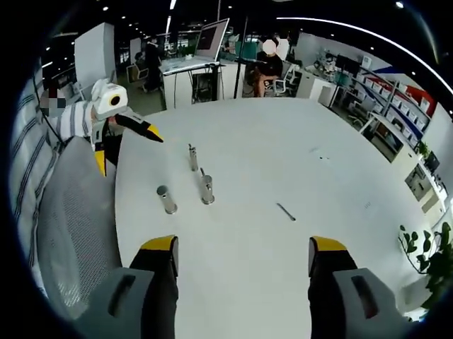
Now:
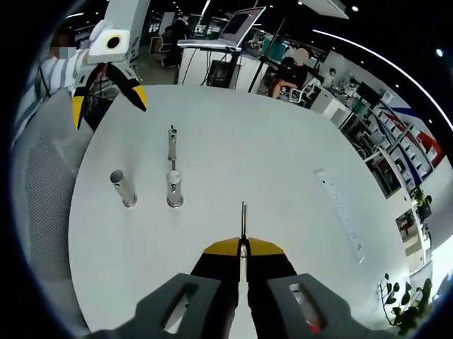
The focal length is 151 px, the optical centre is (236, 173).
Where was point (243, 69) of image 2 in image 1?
[223, 74]
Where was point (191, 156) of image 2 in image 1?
[209, 164]
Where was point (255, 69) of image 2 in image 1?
[234, 72]
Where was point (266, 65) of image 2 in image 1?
[243, 65]
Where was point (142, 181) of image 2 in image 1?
[177, 192]
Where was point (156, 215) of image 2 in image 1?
[197, 213]
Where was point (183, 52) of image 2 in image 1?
[163, 74]
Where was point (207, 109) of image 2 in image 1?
[208, 123]
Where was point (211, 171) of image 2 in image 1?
[228, 171]
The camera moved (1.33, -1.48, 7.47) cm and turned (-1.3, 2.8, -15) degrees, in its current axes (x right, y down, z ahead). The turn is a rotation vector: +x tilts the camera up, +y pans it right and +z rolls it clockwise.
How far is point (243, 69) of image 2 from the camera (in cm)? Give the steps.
In image 1: (223, 74)
Lens distortion: too large to triangulate
Depth by eye ≈ 157.2 cm
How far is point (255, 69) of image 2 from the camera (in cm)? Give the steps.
In image 1: (234, 72)
Lens distortion: too large to triangulate
Depth by eye ≈ 156.6 cm
